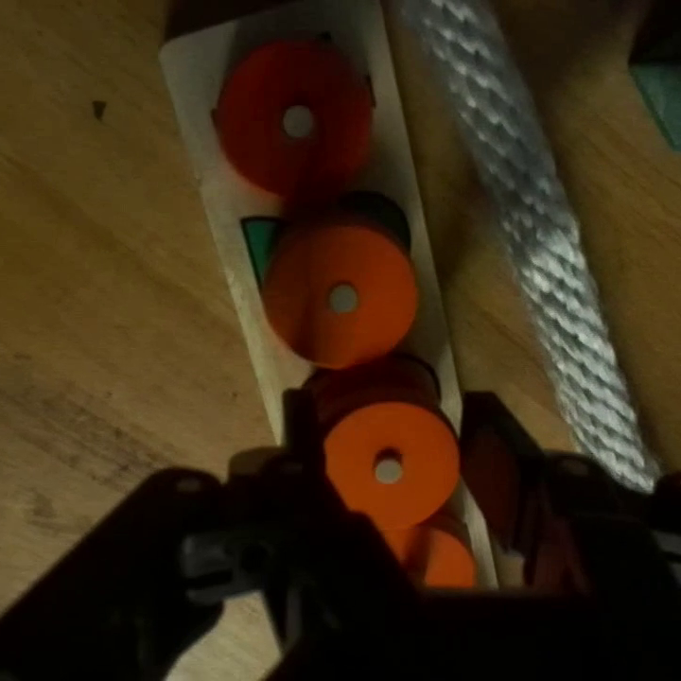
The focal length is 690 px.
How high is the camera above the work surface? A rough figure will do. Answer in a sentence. It's 19 cm up.
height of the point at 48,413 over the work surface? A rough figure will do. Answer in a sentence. Its height is 0 cm.
